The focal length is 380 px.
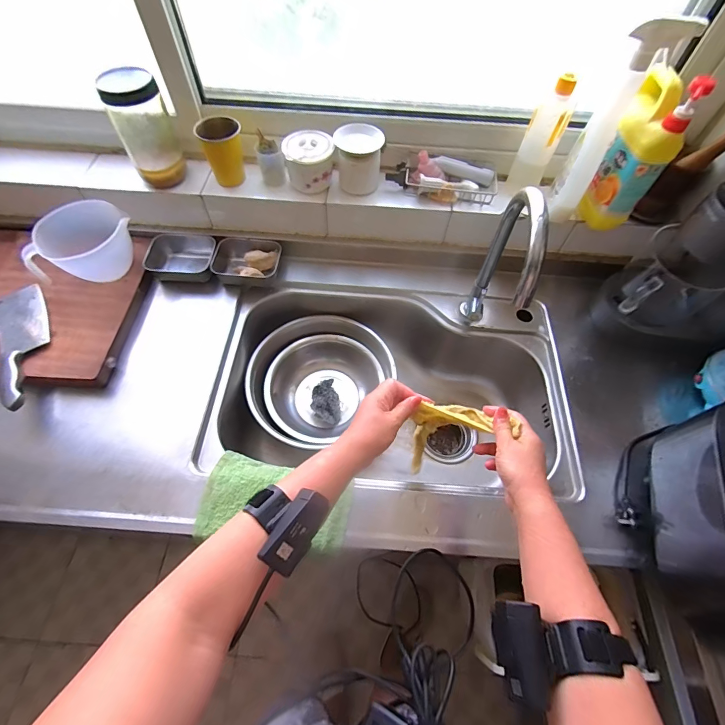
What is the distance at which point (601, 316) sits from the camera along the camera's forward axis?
78.0 centimetres

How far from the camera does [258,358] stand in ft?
2.673

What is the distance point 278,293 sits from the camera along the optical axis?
0.824 meters

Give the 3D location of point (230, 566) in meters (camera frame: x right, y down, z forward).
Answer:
(-0.114, 0.176, 0.327)

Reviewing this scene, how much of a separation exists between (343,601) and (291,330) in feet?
2.921

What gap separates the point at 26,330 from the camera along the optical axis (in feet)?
2.299

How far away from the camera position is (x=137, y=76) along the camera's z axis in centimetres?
62.4

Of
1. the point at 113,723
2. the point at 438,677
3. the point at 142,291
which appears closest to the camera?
the point at 113,723

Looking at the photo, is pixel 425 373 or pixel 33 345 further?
pixel 425 373

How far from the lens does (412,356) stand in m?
0.954

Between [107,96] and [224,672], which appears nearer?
[107,96]

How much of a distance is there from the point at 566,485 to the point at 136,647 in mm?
623

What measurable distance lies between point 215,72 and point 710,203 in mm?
897

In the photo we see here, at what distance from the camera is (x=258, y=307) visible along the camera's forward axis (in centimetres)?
80.4

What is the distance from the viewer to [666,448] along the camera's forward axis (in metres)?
0.586

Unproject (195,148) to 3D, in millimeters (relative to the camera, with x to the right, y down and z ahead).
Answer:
(-343, -439, 776)

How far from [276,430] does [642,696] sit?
625 millimetres

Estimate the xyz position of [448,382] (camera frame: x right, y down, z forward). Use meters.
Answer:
(0.212, 0.048, 0.934)

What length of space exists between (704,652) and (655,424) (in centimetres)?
33.8

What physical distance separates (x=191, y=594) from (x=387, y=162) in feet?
2.563

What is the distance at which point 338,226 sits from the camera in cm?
127.4

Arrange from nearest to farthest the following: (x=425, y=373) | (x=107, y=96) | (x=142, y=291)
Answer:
(x=107, y=96) → (x=142, y=291) → (x=425, y=373)

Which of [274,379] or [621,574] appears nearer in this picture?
[621,574]
